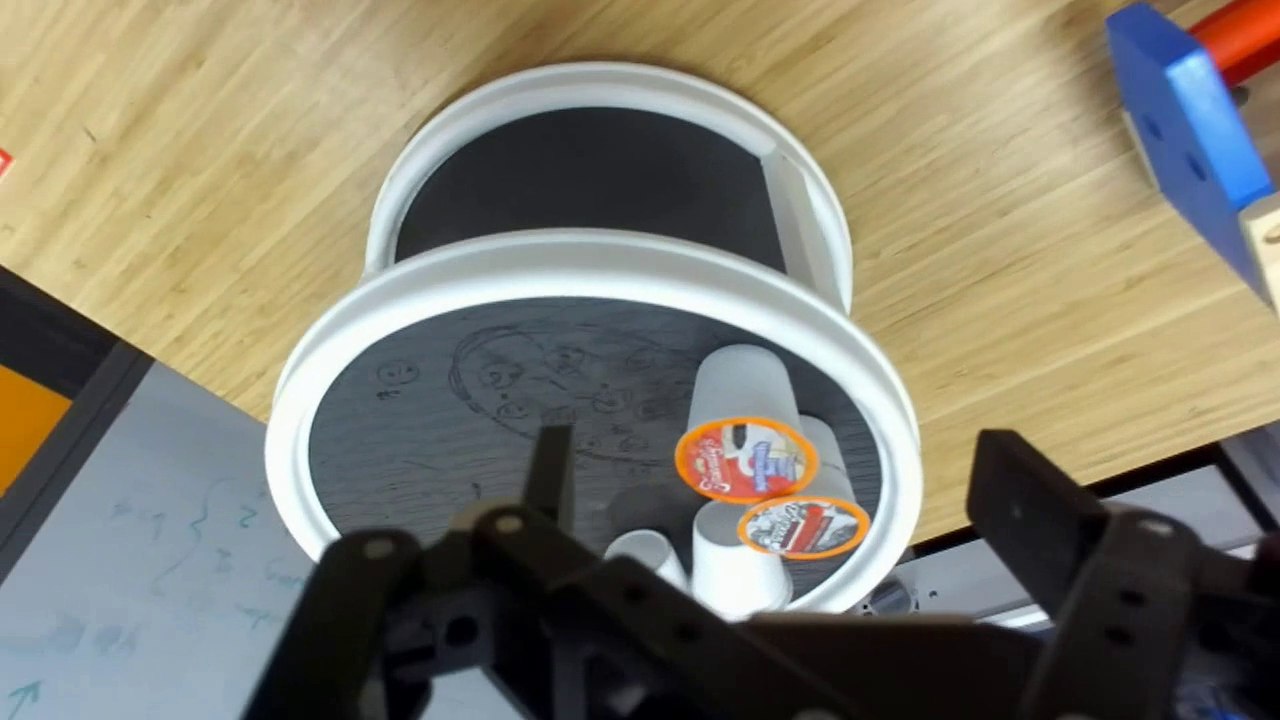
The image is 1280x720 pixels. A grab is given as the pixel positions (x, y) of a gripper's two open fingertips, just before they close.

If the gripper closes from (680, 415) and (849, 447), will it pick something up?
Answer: No

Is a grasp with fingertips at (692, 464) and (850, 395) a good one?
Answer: Yes

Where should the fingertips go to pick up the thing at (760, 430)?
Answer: [[689, 493], [886, 416]]

